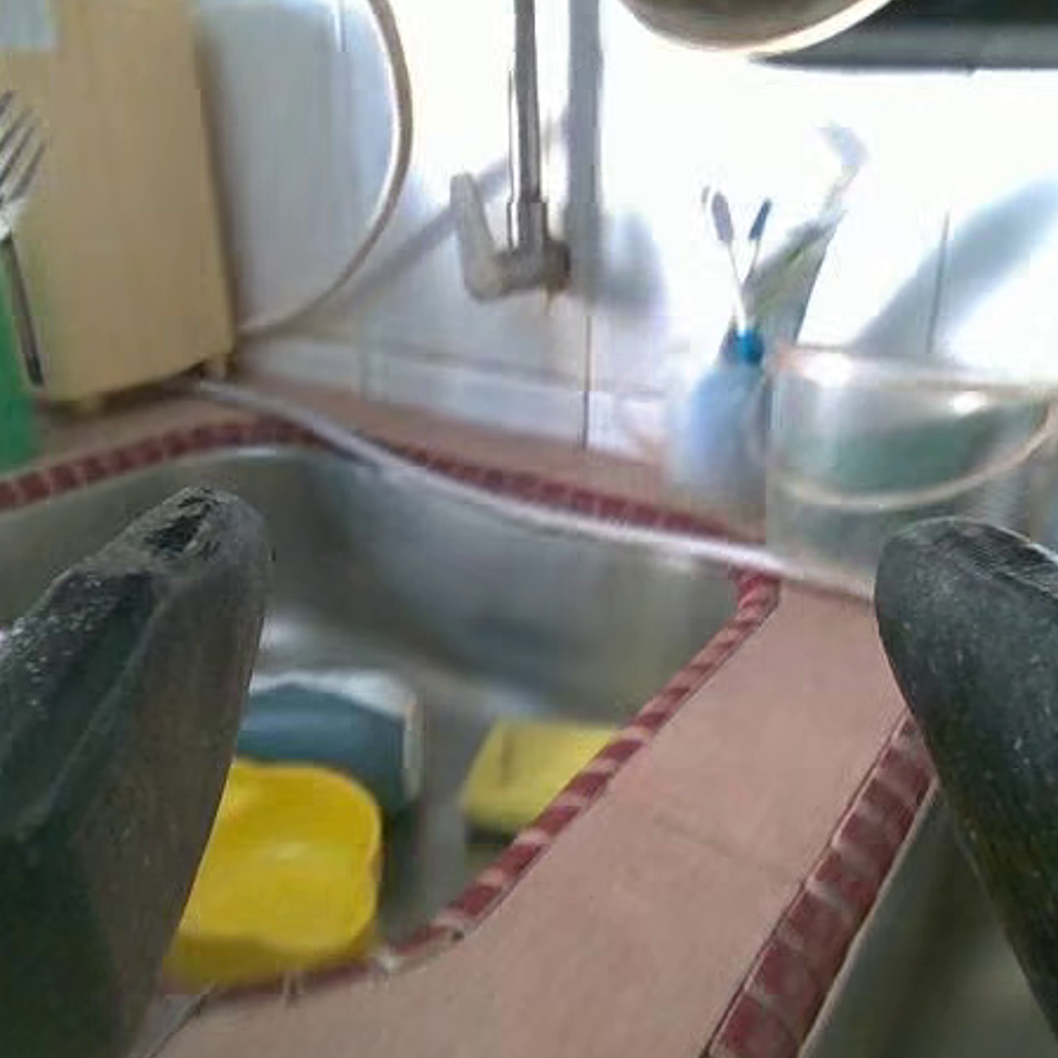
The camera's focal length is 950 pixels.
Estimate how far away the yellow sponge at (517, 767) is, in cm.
52.5
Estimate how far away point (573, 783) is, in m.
0.30
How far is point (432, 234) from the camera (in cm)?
61.1
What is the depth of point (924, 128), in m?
0.42
